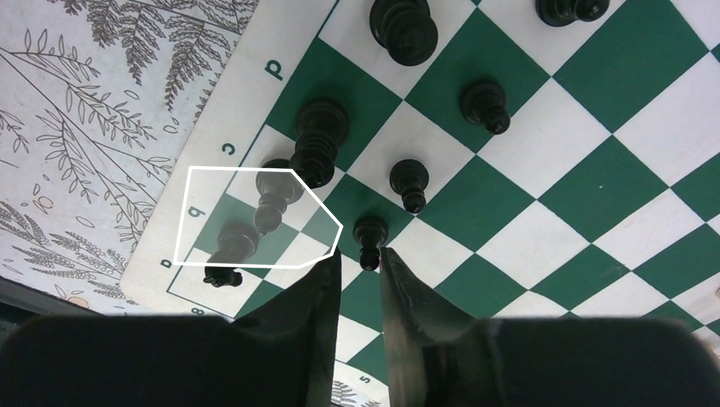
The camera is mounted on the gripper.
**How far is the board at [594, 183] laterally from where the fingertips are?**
right 0.097 metres

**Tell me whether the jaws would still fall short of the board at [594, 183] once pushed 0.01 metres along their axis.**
yes

